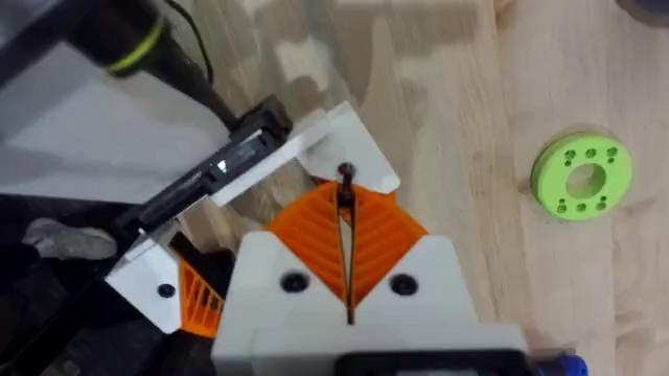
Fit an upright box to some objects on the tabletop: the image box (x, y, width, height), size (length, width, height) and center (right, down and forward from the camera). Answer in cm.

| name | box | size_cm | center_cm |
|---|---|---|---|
| green plastic ring | [531, 133, 101, 87] | [9.1, 8.6, 2.3] | [24.0, -1.3, 37.6] |

